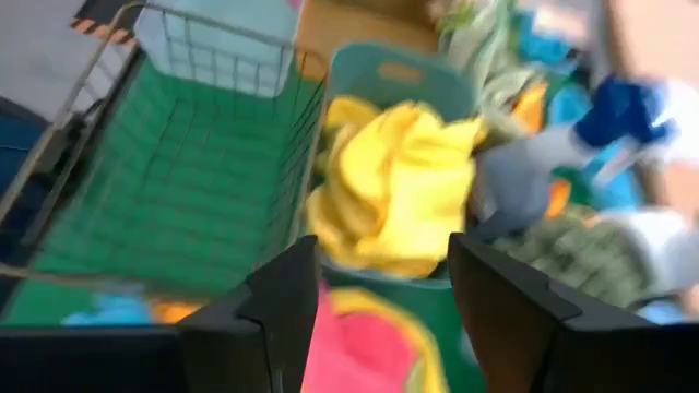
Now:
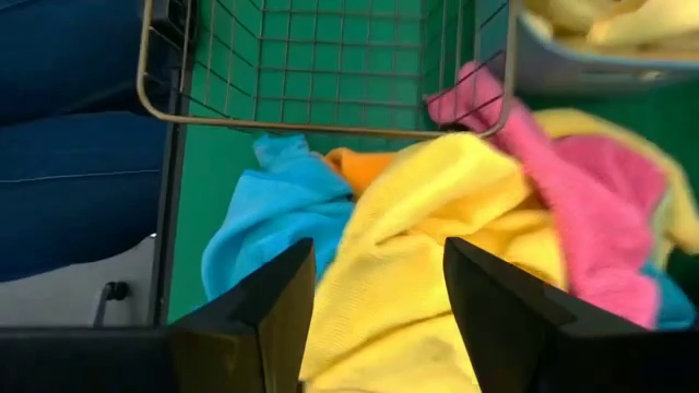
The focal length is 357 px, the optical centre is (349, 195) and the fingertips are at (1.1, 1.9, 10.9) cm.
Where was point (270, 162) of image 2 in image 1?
[101, 307]
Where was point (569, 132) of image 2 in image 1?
[352, 310]
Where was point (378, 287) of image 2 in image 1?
out of view
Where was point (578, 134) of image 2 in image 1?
[358, 311]
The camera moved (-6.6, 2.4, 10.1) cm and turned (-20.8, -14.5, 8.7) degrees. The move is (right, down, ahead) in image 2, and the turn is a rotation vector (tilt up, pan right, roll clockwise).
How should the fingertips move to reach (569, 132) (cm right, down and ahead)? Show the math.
Match in image 1: (352, 310)
Lens distortion: small
With the camera's turn undone = (352, 310) rotated by (20.8, 14.5, -8.7) degrees = (450, 170)
Shift in x = 450 - 569 = -119 px
Pixels from centre = 450 - 349 = 101 px
Depth = (focal length · move right - pixels from centre · move ahead) / shift = (357 · (-6.6) - 101 · 10.1) / (-119) = (-2356.2 - 1020.1) / (-119) = -3376.3 / (-119) = 28.4 cm
Right of the camera ≈ 17.7 cm
Down from the camera ≈ -5.1 cm
Offset = (right, down, depth) - fingertips = (17.7, -5.1, 28.4) - (1.1, 1.9, 10.9) = (16.6, -7.0, 17.5) cm
Would closing now pinch that exact spot? no
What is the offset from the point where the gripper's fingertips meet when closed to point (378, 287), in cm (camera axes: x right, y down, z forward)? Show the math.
Match in image 1: out of view, so can't triangulate
Estimated depth ≈ 18.4 cm
Right of the camera = (x - centre x) · depth / focal length = (378 - 349) · 18.4 / 357 = 1.5 cm
Down from the camera = (y - centre y) · depth / focal length = (287 - 195) · 18.4 / 357 = 4.7 cm
Offset = (right, down, depth) - fingertips = (1.5, 4.7, 18.4) - (1.1, 1.9, 10.9) = (0.4, 2.8, 7.5) cm
Would closing now pinch that exact spot? no
